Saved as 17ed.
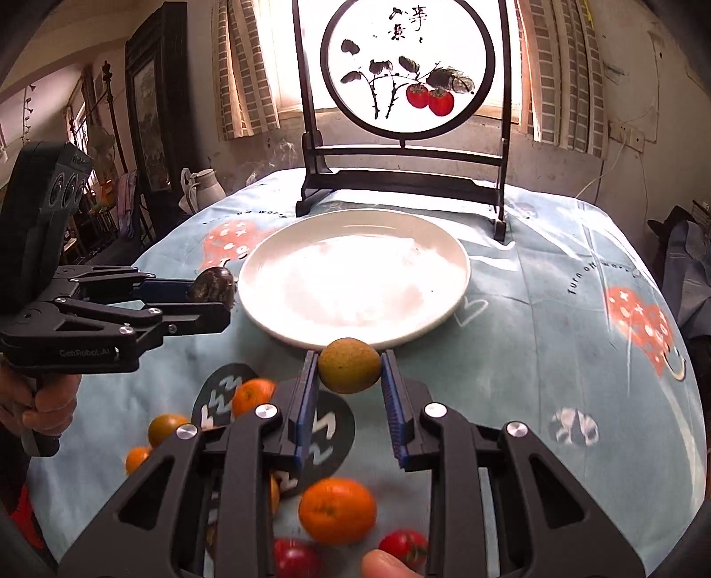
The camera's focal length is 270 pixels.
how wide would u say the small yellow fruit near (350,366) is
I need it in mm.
approximately 27 millimetres
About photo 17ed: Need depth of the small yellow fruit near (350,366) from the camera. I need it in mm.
approximately 106 millimetres
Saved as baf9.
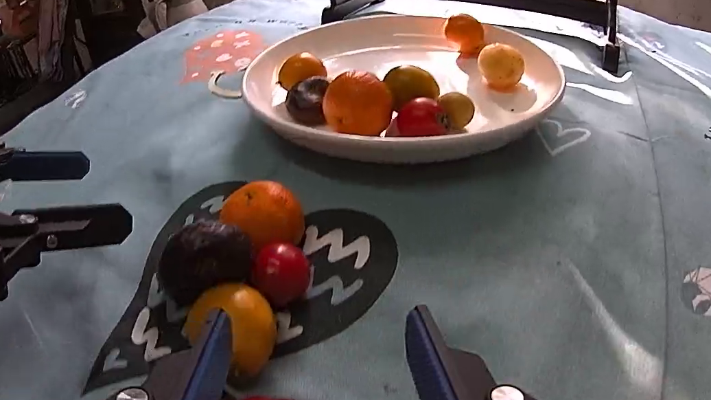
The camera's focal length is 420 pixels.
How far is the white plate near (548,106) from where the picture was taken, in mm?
approximately 231 millimetres
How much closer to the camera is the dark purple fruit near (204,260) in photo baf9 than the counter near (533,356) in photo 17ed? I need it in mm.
37 millimetres
